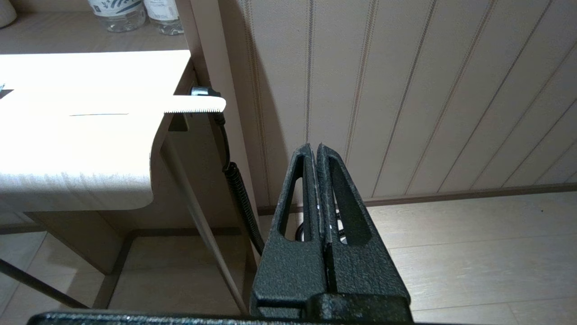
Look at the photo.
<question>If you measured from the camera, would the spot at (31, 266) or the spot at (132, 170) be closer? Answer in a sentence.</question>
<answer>That's the spot at (132, 170).</answer>
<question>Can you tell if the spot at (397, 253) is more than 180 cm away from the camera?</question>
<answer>No.</answer>
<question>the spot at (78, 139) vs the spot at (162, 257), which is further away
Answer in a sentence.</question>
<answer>The spot at (162, 257) is further away.</answer>
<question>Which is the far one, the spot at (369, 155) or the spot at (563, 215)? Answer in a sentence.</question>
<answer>That would be the spot at (563, 215).</answer>
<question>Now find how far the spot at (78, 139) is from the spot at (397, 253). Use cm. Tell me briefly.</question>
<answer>Roughly 93.8 cm in a straight line.</answer>
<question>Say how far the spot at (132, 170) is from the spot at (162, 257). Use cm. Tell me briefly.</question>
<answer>Looks like 85.3 cm.</answer>
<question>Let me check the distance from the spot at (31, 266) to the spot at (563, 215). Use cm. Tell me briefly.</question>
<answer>Just about 184.6 cm.</answer>
